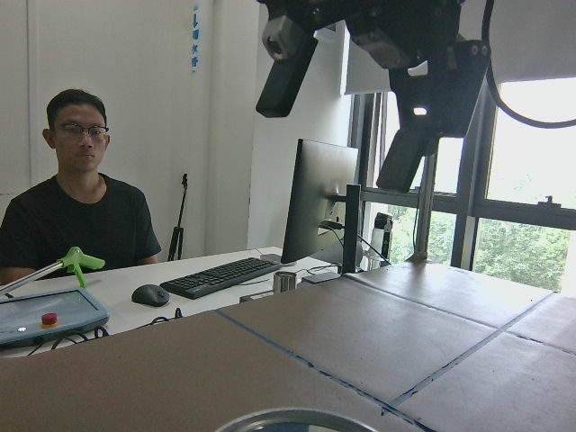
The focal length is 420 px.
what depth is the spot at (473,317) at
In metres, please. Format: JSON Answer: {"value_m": 0.87}
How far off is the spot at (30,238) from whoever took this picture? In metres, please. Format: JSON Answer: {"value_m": 1.26}
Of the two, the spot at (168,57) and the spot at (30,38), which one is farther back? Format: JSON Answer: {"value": "spot at (168,57)"}
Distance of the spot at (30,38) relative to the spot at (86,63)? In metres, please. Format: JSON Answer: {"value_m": 0.29}
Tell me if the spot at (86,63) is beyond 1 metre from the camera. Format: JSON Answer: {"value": true}
